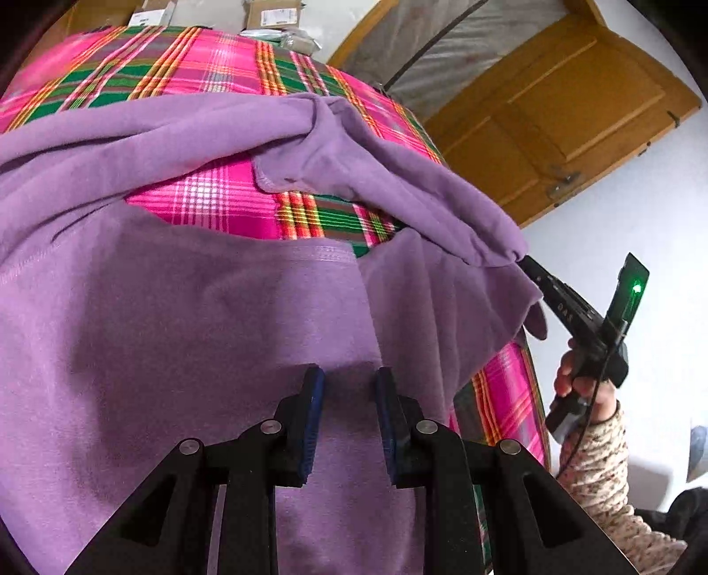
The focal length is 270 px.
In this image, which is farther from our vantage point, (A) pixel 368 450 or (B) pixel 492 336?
(B) pixel 492 336

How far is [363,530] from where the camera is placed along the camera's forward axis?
10.0cm

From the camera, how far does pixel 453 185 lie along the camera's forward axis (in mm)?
214

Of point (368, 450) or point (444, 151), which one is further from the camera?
point (444, 151)

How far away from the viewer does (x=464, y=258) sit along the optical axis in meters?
0.24

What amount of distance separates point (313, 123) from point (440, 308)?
0.16 m

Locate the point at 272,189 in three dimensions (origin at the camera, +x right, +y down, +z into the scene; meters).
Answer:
(-0.050, -0.073, 0.158)

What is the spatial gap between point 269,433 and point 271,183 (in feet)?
0.47

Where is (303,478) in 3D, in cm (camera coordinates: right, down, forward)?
(-1.3, 4.8, 6.3)

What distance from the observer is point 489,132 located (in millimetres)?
1072

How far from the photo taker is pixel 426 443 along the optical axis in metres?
0.07

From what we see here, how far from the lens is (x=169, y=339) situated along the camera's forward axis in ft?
0.30

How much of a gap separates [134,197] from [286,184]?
9.6 cm

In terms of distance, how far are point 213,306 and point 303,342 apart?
1.73 inches

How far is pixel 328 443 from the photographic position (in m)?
0.11

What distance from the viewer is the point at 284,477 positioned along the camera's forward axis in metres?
0.06

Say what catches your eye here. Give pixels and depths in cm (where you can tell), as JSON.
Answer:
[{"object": "speckled knit sleeve", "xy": [598, 469]}, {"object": "purple garment", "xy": [177, 310], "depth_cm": 9.9}]

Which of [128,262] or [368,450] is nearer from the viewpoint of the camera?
[128,262]
